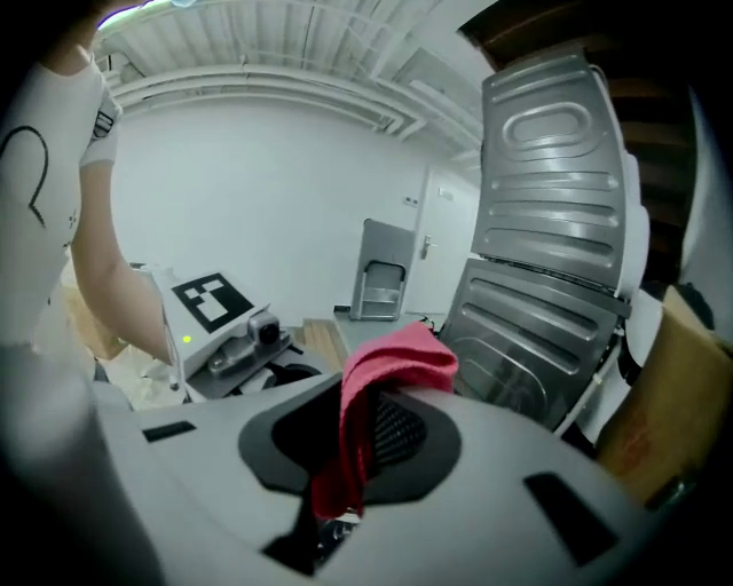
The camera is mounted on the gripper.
Q: Depth order question: does the surface at column 331, row 266 come after the surface at column 455, row 321 going away from the camera?
[A] Yes
[B] No
A: [A]
Q: Depth order question: does the surface at column 226, row 234 come after the surface at column 431, row 302 going away from the camera?
[A] Yes
[B] No
A: [B]
Q: Depth order question: does the surface at column 299, row 140 come after the surface at column 433, row 261 going away from the camera?
[A] No
[B] Yes
A: [A]
Q: Check whether the distance from the camera to the surface at column 438, row 179 exceeds 4 m.
[A] Yes
[B] No
A: [B]
Q: Quick check: how far is the surface at column 433, row 261 from the surface at column 438, row 179?
[A] 1.1 m
[B] 0.6 m
[C] 4.2 m
[D] 2.2 m
A: [A]
Q: How far are the surface at column 455, row 321 and the surface at column 299, row 140 from each other?
[A] 2.1 m
[B] 1.3 m
[C] 0.7 m
A: [A]
